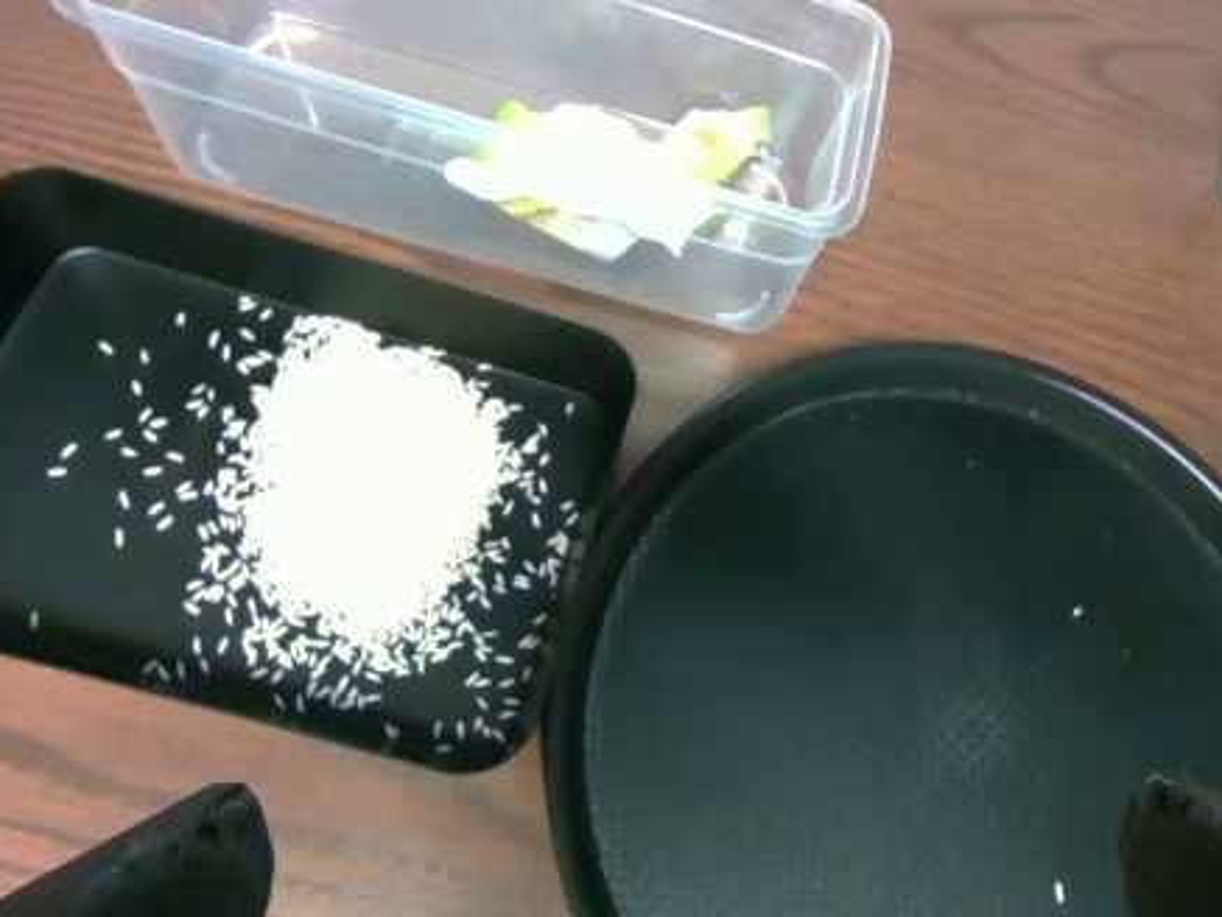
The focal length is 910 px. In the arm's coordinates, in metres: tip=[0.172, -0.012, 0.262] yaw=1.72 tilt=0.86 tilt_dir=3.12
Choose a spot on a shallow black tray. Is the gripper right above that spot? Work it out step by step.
Shallow black tray: pixel (43, 213)
Where the gripper would land: (559, 860)
Error right in the image ≈ -0.232 m
Error up in the image ≈ 0.247 m
Image right, in the arm's axes = (cos(yaw), sin(yaw)) = (cos(1.72), sin(1.72)) = (-0.149, 0.989)
Image up, in the arm's axes = (-sin(yaw), cos(yaw)) = (-0.989, -0.149)
Move = error right * image right + error up * image up = -0.232 * (-0.149, 0.989) + 0.247 * (-0.989, -0.149) = (-0.210, -0.266) m
Goal = tip + move = (0.172, -0.012) + (-0.210, -0.266) = (-0.038, -0.278) m
Distance to move = sqrt((-0.210)^2 + (-0.266)^2) = 0.339 m
Lined up (within 0.02 m)? 0.339 >= 0.02, so no
